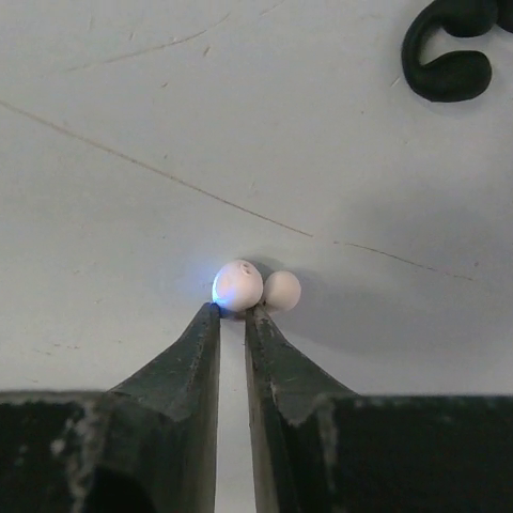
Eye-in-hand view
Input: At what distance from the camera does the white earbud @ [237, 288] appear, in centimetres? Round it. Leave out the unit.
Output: 14
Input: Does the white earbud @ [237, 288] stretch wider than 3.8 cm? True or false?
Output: False
